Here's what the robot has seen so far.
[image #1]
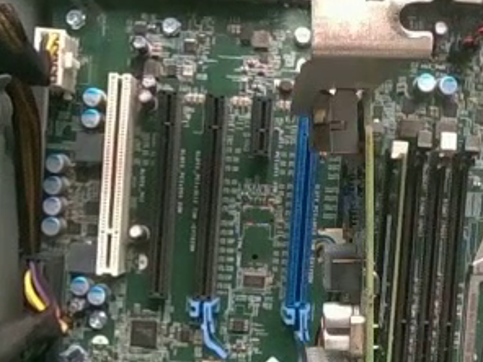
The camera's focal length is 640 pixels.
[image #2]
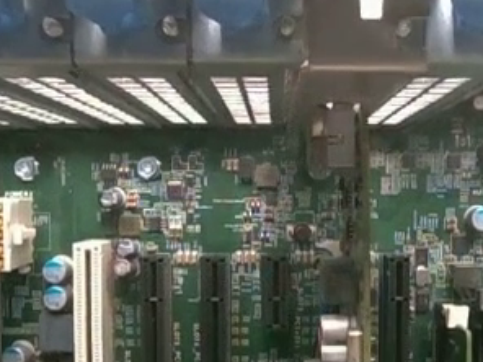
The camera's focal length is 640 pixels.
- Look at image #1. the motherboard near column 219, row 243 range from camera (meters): 0.287
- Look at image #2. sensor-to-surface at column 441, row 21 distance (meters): 0.112
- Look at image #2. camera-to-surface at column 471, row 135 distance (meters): 0.218
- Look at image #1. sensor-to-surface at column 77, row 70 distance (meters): 0.290
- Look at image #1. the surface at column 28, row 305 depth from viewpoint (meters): 0.269
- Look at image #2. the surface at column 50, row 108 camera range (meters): 0.176
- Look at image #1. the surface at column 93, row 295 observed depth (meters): 0.284
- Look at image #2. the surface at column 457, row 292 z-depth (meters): 0.216
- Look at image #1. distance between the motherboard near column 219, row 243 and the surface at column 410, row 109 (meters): 0.104
